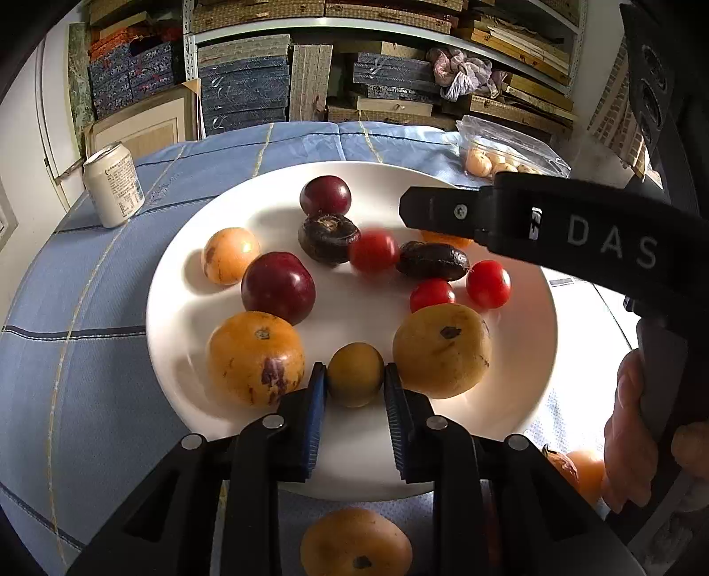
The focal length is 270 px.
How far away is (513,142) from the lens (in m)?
0.311

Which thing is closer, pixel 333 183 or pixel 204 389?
pixel 204 389

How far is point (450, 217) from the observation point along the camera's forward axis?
3.72 inches

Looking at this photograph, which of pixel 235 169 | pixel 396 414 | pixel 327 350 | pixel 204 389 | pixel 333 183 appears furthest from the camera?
pixel 235 169

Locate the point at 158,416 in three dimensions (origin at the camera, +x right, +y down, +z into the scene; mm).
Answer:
(-112, 65, 114)

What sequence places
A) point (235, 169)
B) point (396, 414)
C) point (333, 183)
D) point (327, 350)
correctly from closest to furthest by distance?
1. point (396, 414)
2. point (327, 350)
3. point (333, 183)
4. point (235, 169)

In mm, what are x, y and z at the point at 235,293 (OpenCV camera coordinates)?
(-77, -5, 162)

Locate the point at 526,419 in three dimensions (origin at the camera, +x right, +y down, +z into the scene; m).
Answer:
(0.074, 0.051, 0.094)

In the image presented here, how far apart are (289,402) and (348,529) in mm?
55

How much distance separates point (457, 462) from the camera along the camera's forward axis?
0.197ft

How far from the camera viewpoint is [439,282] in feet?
0.487

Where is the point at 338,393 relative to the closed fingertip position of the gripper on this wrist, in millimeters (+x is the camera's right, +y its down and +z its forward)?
(-7, 5, -18)

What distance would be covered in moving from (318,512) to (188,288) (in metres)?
0.148

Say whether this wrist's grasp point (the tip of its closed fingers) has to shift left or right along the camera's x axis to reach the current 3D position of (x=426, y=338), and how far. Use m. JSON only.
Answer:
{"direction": "right", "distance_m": 0.030}

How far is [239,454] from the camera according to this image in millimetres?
62

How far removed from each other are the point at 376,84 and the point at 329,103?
0.803 ft

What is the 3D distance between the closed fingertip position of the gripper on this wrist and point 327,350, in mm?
23

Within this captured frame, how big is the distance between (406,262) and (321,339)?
6.7 cm

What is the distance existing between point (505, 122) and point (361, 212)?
130.3 centimetres

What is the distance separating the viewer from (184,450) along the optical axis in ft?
0.195

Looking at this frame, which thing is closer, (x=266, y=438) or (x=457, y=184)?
(x=266, y=438)

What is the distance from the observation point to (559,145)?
106.6cm

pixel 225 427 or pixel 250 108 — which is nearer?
pixel 225 427

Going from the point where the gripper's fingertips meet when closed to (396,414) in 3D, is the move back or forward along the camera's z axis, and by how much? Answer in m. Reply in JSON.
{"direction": "back", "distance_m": 0.044}

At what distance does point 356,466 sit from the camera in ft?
0.323

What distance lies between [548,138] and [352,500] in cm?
173.2

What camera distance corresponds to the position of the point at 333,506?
10.1 centimetres
